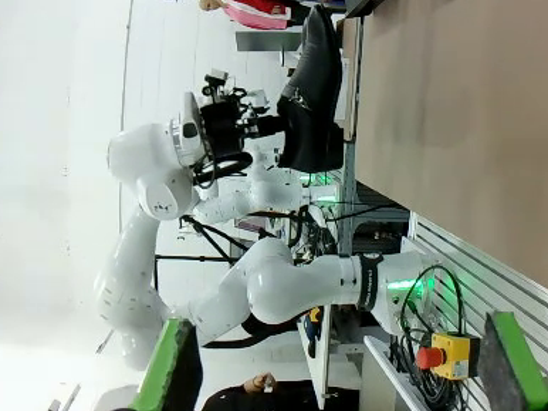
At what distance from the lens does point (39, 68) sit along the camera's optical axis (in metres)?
4.914

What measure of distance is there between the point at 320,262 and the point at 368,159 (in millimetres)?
257

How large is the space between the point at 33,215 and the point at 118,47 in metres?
1.957

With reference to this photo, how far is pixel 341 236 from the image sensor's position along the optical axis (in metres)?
2.185

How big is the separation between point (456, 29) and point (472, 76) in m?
0.096

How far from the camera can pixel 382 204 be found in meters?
2.188

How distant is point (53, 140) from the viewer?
4.988 metres

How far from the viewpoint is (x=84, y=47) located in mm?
5014

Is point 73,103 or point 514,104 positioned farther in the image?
point 73,103

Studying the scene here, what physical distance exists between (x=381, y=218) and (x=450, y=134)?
1543 mm

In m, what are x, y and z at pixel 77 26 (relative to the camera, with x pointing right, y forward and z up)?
(-2.128, 4.985, 1.871)

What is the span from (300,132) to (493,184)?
34.9 centimetres

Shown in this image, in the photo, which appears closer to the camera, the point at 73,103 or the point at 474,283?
the point at 474,283

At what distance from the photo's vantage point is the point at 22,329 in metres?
4.627

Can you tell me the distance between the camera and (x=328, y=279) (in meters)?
1.089

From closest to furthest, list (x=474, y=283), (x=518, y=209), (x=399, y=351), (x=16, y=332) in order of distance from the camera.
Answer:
(x=518, y=209), (x=474, y=283), (x=399, y=351), (x=16, y=332)

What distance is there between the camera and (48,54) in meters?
4.932

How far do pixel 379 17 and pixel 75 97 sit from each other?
4623mm

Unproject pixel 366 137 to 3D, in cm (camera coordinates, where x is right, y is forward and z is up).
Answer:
(21.6, 118.0, 15.9)

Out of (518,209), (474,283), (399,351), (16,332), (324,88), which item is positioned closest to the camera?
(518,209)

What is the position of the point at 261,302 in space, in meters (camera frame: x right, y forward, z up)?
(-0.027, 1.055, -0.200)

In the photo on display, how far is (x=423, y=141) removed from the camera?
784mm

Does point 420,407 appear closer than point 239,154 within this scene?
No
